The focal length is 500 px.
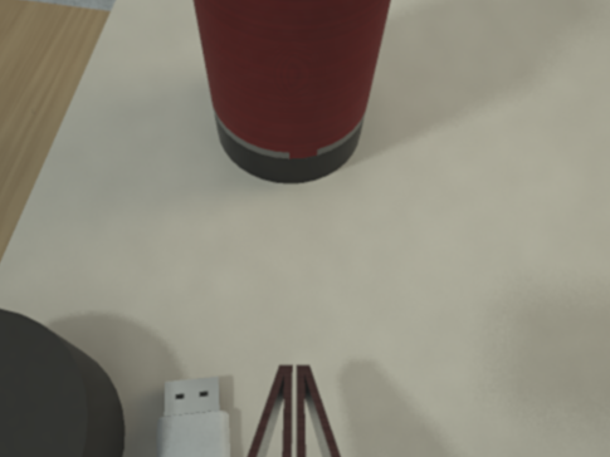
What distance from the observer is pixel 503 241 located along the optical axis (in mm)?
162

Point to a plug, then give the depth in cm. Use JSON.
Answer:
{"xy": [193, 428], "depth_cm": 12.6}

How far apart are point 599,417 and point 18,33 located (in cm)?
24.1

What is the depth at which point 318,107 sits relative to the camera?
13.6 cm

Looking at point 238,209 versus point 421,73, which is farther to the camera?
point 421,73

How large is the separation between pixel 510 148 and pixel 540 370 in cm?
7.9

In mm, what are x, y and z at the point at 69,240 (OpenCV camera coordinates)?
(-73, 4, 156)

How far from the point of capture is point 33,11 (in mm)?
203

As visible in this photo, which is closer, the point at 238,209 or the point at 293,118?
the point at 293,118

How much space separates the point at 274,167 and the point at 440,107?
7.1 centimetres

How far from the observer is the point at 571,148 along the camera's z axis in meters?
0.181

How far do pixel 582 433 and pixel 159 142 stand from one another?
0.158m

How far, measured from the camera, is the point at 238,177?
169 mm

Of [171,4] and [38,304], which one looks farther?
[171,4]

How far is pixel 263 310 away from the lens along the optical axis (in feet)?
0.486

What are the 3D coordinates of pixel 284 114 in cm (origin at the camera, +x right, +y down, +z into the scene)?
(-0.6, -3.1, 13.7)

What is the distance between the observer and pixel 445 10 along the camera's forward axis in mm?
211

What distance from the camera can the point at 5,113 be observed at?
0.179 meters
